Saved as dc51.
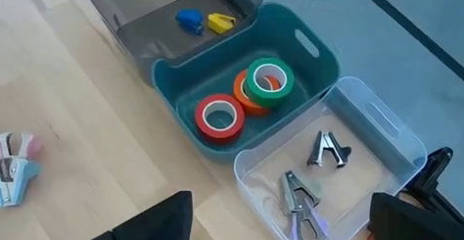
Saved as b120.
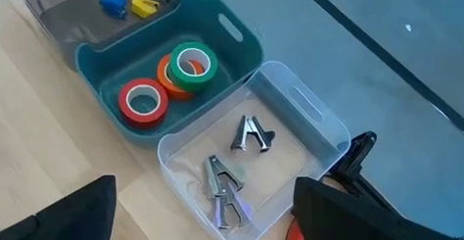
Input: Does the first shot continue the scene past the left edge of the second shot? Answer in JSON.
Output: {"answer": "yes"}
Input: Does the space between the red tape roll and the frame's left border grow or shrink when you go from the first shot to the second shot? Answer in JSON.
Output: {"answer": "shrink"}
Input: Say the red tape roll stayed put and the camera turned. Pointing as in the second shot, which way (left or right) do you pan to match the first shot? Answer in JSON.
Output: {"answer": "left"}
